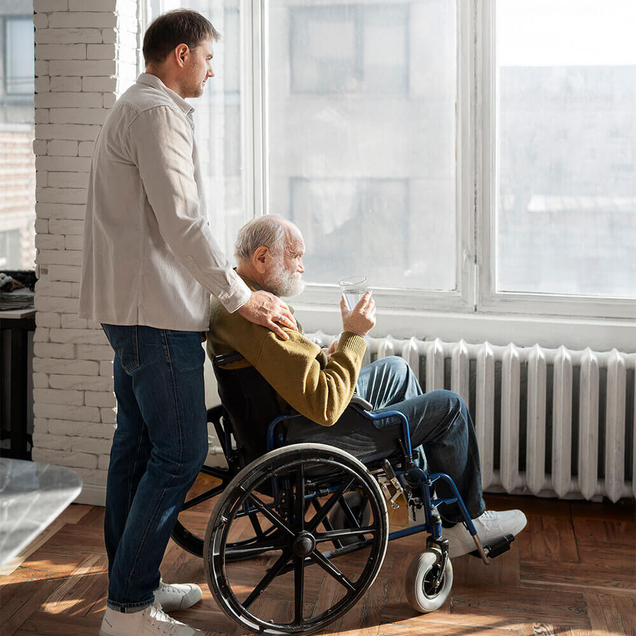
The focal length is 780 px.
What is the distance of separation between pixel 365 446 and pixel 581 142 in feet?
4.93

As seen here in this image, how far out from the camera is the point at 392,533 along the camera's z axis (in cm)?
208

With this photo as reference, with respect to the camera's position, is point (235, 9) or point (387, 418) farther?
point (235, 9)

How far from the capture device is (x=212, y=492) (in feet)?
7.14

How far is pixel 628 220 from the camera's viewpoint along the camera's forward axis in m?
2.83

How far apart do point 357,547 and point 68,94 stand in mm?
1842

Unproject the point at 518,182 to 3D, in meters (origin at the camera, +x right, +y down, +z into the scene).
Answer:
(0.75, -0.50, 2.91)

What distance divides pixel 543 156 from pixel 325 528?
1618mm

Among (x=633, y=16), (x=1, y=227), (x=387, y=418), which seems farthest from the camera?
(x=1, y=227)

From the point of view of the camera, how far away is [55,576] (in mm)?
2367

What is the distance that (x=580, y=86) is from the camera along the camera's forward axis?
2.79 m

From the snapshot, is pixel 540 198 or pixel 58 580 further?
pixel 540 198

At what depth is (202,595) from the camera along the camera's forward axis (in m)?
2.27

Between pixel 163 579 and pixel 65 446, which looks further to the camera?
pixel 65 446

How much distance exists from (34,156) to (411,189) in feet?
4.93

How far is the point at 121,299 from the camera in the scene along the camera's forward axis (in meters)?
1.87

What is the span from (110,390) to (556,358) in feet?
5.28

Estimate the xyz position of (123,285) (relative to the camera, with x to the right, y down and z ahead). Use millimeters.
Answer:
(-468, -79, 1867)

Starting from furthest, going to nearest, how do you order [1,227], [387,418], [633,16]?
[1,227], [633,16], [387,418]

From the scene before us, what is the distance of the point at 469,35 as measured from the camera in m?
2.85

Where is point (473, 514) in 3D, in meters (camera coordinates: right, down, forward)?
(0.44, 0.56, 2.21)

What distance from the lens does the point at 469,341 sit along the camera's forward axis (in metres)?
2.99

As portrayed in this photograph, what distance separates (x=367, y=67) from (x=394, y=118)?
0.22 m
